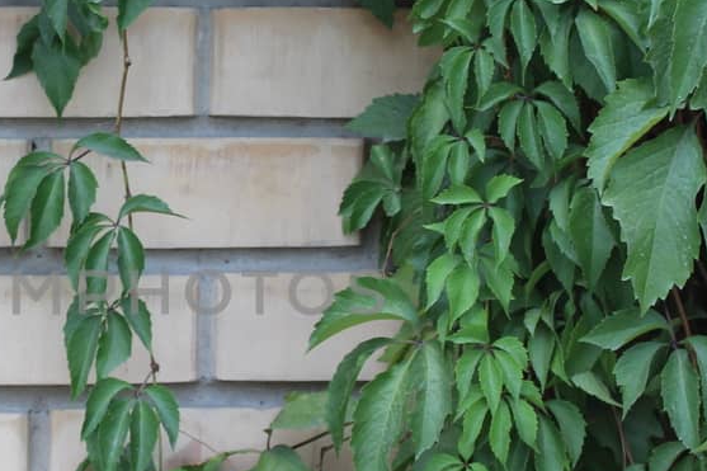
For the green leaf at (659, 211), the width is 7 cm.
Tip to tip, the green leaf at (659, 211) measures about 13 cm.
In camera coordinates, the green leaf at (659, 211) has a depth of 168 cm.
